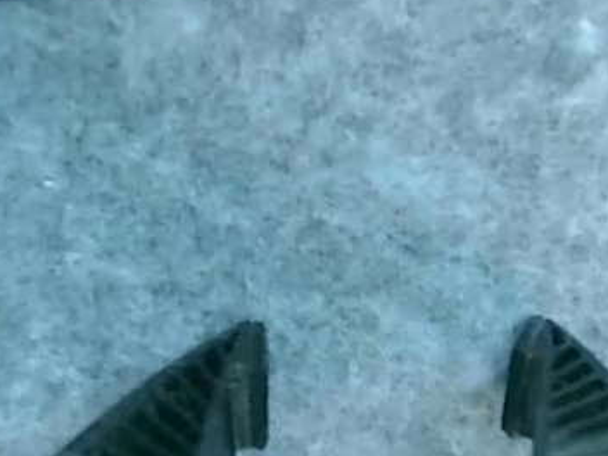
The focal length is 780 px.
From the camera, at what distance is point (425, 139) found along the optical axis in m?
0.107

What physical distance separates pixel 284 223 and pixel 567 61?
0.154 ft

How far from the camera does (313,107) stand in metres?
0.106

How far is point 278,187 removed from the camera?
4.25 inches

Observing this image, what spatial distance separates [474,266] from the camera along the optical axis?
0.110 metres

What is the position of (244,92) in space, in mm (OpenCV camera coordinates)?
(-8, -18, 106)

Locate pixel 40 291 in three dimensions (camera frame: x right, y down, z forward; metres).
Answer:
(-0.037, 0.009, 0.111)

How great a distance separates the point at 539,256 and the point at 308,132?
0.123ft

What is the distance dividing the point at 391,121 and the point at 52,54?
49mm

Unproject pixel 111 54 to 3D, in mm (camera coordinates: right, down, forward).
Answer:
(-27, -25, 111)

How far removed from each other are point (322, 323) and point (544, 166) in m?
0.038

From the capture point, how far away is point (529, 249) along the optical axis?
110mm

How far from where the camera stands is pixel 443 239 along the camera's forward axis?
0.110 meters

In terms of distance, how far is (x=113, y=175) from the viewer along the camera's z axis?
0.353 ft

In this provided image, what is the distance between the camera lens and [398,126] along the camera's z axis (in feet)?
0.349

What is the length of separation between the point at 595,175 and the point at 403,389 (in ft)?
0.136

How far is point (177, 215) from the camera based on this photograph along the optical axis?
0.109 m
